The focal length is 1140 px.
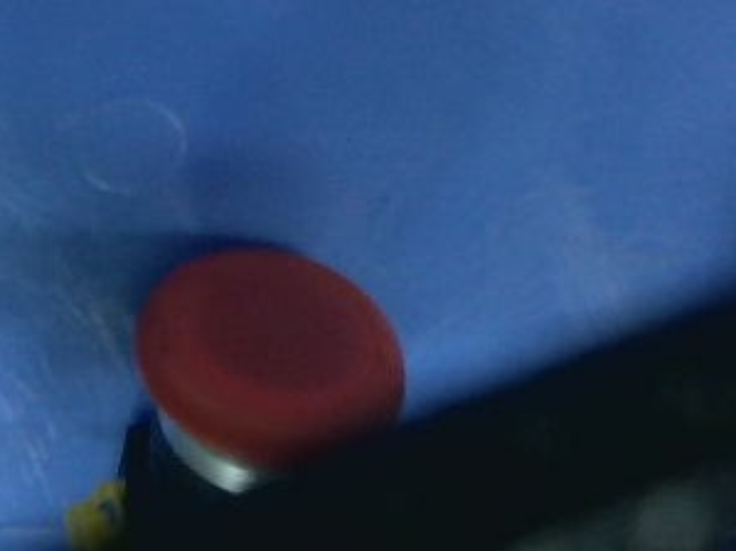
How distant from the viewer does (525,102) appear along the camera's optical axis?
0.521 ft

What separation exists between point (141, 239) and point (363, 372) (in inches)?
1.48

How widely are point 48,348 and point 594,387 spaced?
3.86 inches

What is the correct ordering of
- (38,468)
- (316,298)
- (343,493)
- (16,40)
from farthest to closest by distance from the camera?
(38,468) > (316,298) > (16,40) > (343,493)

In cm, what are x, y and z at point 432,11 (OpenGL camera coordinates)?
(0.8, 3.5, -14.8)

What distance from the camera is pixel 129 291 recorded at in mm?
171

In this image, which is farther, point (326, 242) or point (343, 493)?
point (326, 242)

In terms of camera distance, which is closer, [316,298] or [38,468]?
[316,298]

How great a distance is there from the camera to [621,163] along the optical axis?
168 mm

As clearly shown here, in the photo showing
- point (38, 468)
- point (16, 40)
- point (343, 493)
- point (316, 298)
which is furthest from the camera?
point (38, 468)

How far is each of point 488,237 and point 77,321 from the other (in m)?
0.06

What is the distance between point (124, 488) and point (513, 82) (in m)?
0.09

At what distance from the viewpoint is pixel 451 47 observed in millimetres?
152

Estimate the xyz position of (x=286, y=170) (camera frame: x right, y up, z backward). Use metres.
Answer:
(-0.011, 0.015, -0.160)

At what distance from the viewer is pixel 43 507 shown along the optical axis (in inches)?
7.83

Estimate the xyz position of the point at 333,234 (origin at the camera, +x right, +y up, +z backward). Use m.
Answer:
(-0.005, 0.006, -0.169)

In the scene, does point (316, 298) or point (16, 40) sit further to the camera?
point (316, 298)

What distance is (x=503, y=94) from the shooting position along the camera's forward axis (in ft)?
0.52

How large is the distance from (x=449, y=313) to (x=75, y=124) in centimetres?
6.6

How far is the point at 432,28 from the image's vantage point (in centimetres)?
15.0

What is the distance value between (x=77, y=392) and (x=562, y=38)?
0.305 ft

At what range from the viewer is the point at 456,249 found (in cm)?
17.4

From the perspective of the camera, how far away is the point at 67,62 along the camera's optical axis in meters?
0.14
